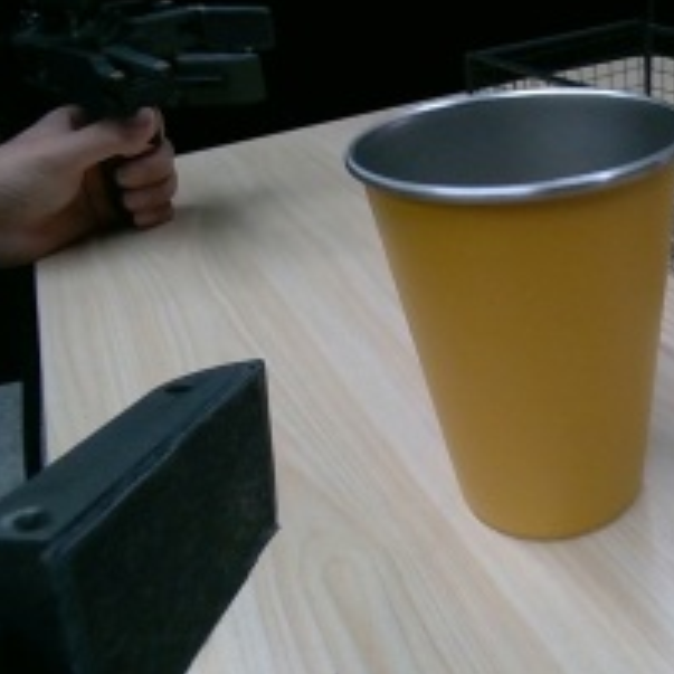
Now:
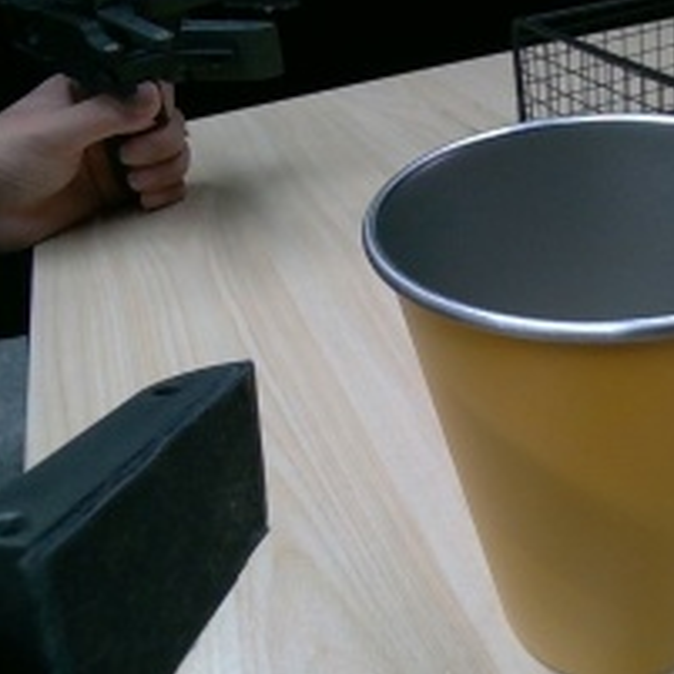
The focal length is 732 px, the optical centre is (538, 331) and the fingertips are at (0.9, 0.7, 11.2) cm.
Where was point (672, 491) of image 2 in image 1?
[584, 335]
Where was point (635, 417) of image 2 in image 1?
[550, 267]
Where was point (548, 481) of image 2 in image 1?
[490, 336]
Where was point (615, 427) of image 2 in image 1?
[536, 277]
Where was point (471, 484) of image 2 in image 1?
[432, 359]
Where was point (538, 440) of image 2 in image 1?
[480, 295]
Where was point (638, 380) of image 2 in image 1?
[549, 234]
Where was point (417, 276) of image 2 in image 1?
[382, 172]
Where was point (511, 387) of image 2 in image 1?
[456, 250]
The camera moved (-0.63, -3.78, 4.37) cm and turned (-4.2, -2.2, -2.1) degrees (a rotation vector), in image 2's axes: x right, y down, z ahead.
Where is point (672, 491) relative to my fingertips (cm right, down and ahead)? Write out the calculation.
In image 1: (584, 335)
Lens distortion: small
With the camera's turn undone = (584, 335) rotated by (4.2, 2.2, 2.1) degrees = (613, 283)
Parallax in y = 283 - 491 = -208 px
Pixels from centre = 283 - 331 = -48 px
Depth = (focal length * move down - pixels from centre * move ahead) / parallax = (732 * (-3.78) - (-48) * 4.37) / (-208) = (-2766.96 - (-209.76)) / (-208) = -2557.2 / (-208) = 12.3 cm
Right of the camera = (x - centre x) * depth / focal length = (672 - 538) * 12.3 / 732 = 2.3 cm
Down from the camera = (y - centre y) * depth / focal length = (491 - 331) * 12.3 / 732 = 2.7 cm
From the fingertips = (right, down, depth) - fingertips = (2.3, 2.7, 12.3) - (0.9, 0.7, 11.2) = (1.4, 2.0, 1.1) cm
If I closed now, would that point be between the fingertips? no
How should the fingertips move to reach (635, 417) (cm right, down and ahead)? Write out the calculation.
In image 1: (550, 267)
Lens distortion: small
With the camera's turn undone = (550, 267) rotated by (4.2, 2.2, 2.1) degrees = (582, 213)
Parallax in y = 213 - 417 = -204 px
Pixels from centre = 213 - 331 = -118 px
Depth = (focal length * move down - pixels from centre * move ahead) / parallax = (732 * (-3.78) - (-118) * 4.37) / (-204) = (-2766.96 - (-515.66)) / (-204) = -2251.3 / (-204) = 11.0 cm
Right of the camera = (x - centre x) * depth / focal length = (635 - 538) * 11.0 / 732 = 1.5 cm
Down from the camera = (y - centre y) * depth / focal length = (417 - 331) * 11.0 / 732 = 1.3 cm
From the fingertips = (right, down, depth) - fingertips = (1.5, 1.3, 11.0) - (0.9, 0.7, 11.2) = (0.6, 0.6, -0.2) cm
If I closed now, would that point be between the fingertips? yes
